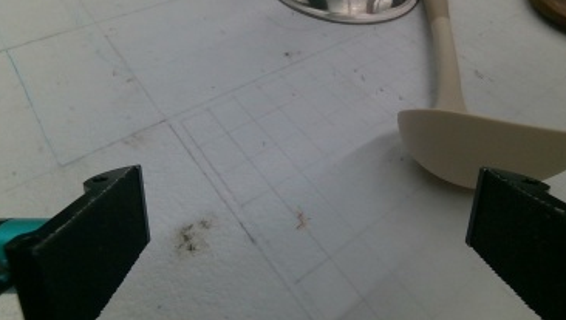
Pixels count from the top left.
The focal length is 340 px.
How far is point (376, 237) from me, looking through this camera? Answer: About 173 mm.
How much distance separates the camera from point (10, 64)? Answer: About 228 mm.
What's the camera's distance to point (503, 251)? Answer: About 82 mm.
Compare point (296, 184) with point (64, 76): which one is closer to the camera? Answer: Point (296, 184).
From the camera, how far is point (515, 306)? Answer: About 158 mm.
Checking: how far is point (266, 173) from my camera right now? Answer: About 191 mm.
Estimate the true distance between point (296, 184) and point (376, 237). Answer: About 50 mm.
